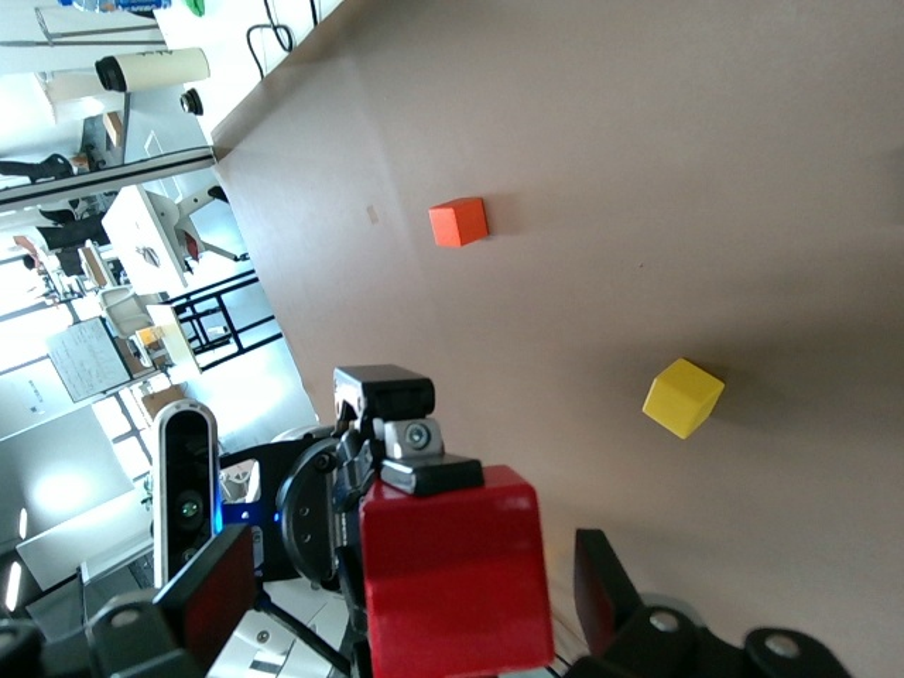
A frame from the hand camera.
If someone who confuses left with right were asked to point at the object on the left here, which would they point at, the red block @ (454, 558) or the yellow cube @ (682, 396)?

The yellow cube.

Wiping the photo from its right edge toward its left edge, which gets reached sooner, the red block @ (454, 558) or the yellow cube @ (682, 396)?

The yellow cube.

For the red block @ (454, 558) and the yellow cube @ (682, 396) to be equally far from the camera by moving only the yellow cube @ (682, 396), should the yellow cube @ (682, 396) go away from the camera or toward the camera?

Toward the camera.

